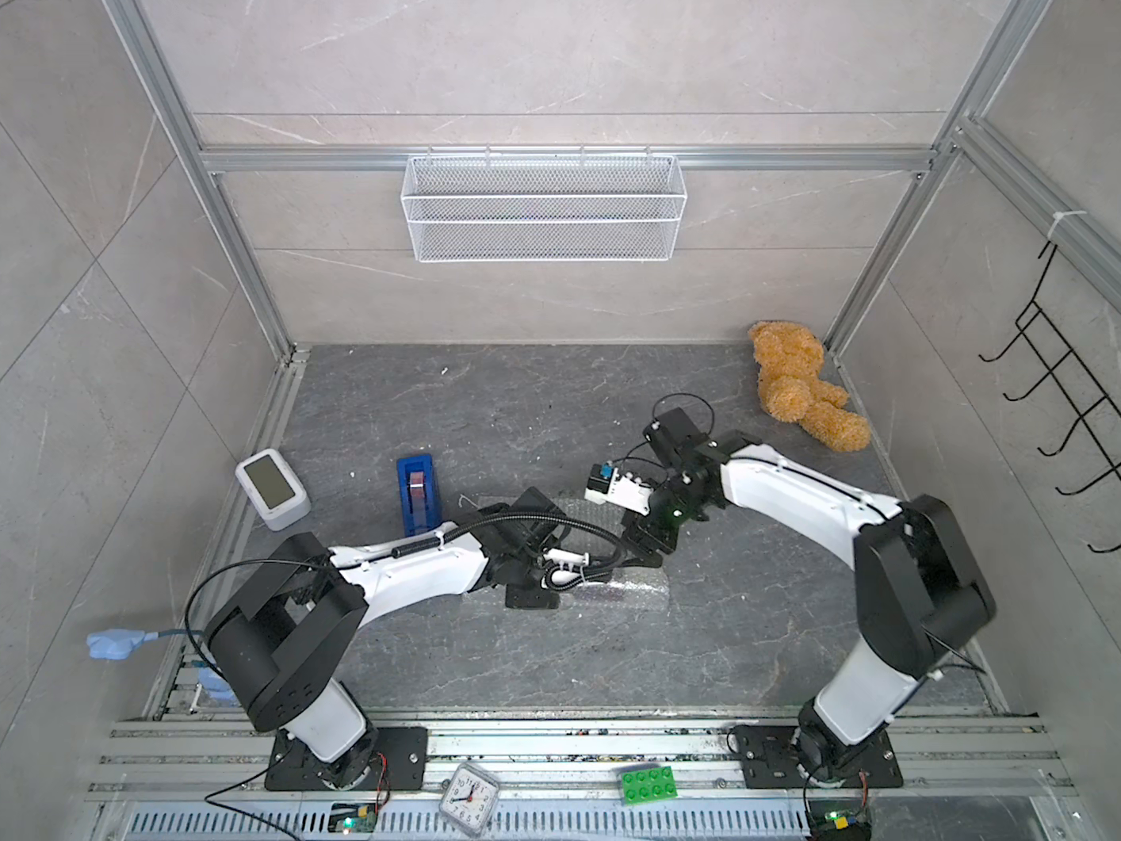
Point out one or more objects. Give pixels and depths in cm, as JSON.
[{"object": "clear bubble wrap sheet", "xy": [638, 587], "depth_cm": 84.2}, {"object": "green toy brick", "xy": [654, 785], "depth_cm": 70.1}, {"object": "small white analog clock", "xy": [469, 795], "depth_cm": 70.8}, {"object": "white digital timer", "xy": [274, 490], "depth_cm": 96.4}, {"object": "tan teddy bear", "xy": [783, 379], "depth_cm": 96.9}]
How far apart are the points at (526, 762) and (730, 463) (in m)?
0.483
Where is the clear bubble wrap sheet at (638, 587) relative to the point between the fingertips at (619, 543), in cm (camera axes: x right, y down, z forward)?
2.3, 5.6, -3.3
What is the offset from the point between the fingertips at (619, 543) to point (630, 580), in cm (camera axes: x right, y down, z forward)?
1.2, 4.7, -2.9
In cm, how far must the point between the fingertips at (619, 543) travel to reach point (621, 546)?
7.8
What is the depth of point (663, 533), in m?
0.789
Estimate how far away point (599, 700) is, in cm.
80.2
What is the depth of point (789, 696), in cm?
80.8
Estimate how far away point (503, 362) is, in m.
1.206
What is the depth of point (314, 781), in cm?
73.2
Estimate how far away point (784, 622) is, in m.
0.874
